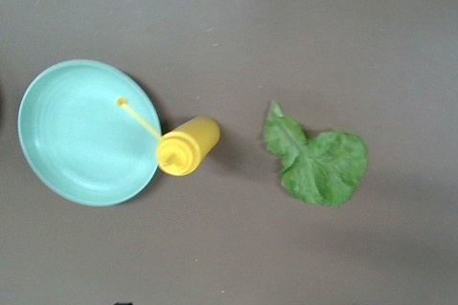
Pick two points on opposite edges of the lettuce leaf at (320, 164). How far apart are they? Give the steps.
Real size ≈ 14.5 cm
Opposite edges: (264, 141), (359, 180)
Apparent size = sqrt((359 - 264)^2 + (180 - 141)^2) = 103 px
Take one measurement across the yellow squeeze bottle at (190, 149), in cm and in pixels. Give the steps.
Real size ≈ 4.5 cm
Opposite edges: (178, 127), (199, 164)
Apparent size = sqrt((199 - 178)^2 + (164 - 127)^2) = 43 px
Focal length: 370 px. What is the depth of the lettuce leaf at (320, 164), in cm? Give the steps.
Distance from the camera = focal length * real size / apparent size = 370 * 14.5 / 103 = 52.1 cm
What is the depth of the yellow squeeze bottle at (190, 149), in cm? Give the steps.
Distance from the camera = focal length * real size / apparent size = 370 * 4.5 / 43 = 38.7 cm
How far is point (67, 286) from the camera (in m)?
0.602
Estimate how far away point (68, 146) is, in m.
0.528
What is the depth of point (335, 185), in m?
0.523
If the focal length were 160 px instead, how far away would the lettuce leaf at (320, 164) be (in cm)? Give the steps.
Distance from the camera = focal length * real size / apparent size = 160 * 14.5 / 103 = 22.5 cm
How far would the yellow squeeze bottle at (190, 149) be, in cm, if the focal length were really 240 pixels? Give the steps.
Distance from the camera = focal length * real size / apparent size = 240 * 4.5 / 43 = 25.1 cm
